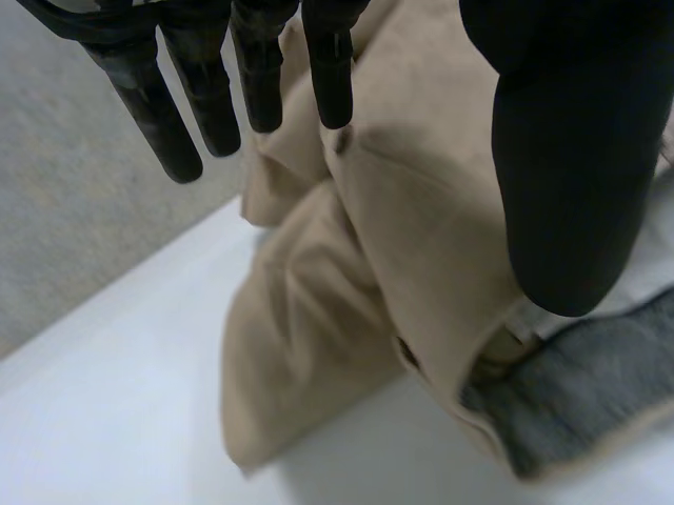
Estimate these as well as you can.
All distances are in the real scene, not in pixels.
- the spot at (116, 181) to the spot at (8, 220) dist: 13.5 cm
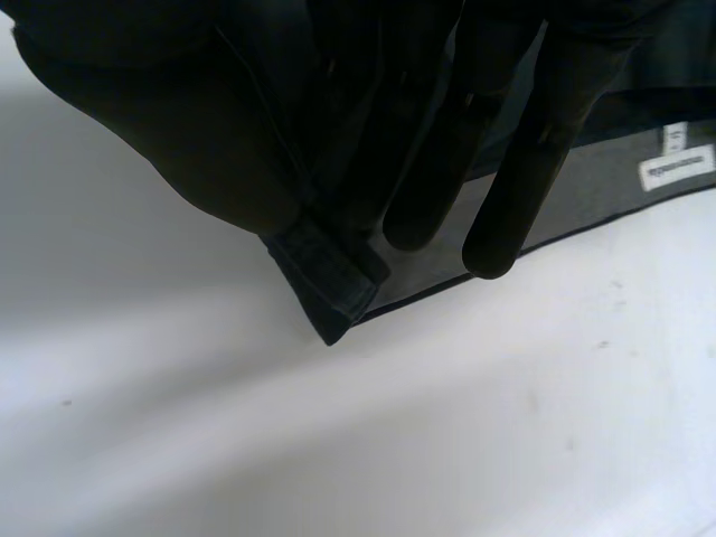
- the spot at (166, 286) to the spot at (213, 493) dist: 7.9 cm
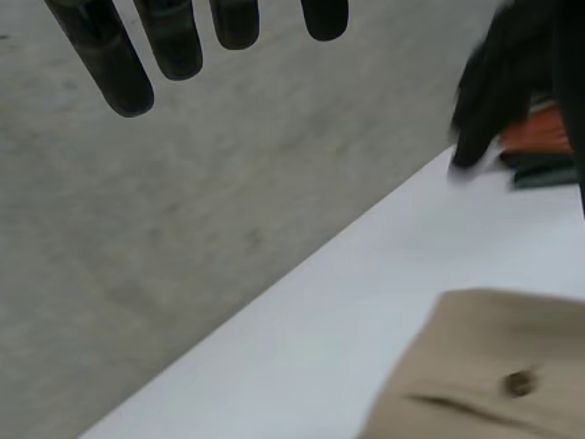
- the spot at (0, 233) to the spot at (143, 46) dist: 28.0 cm
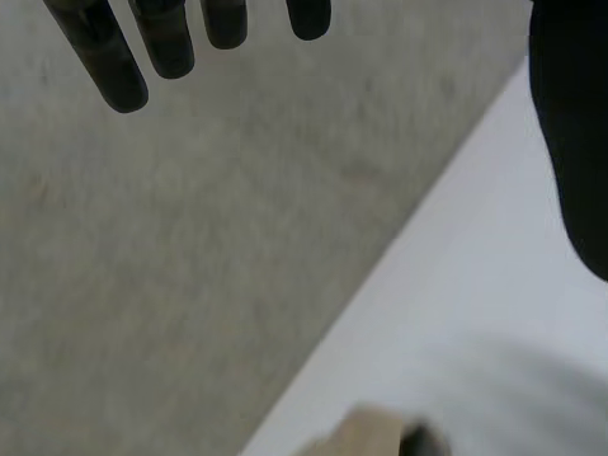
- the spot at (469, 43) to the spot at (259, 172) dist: 36.8 cm
